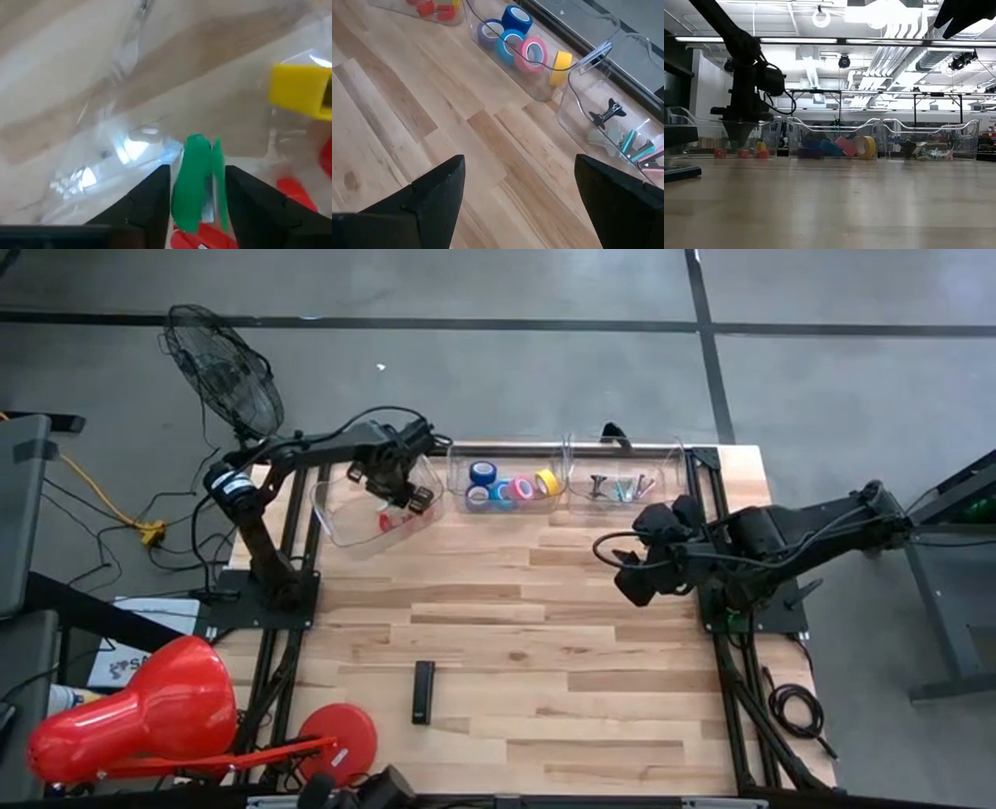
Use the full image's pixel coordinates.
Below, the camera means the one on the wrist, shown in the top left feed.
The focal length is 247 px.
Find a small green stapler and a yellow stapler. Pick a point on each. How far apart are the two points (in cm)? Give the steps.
Small green stapler: at (196, 182), depth ≈ 9.9 cm
Yellow stapler: at (318, 92), depth ≈ 8.4 cm
Gap in the image plane ≈ 5.3 cm
Depth gap = 9.9 - 8.4 = 1.5 cm
Total distance = √(gap in the image plane² + depth gap²) = √(5.3² + 1.5²) = 5.5 cm
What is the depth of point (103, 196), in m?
0.154
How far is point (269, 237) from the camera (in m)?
0.066
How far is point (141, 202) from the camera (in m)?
0.071
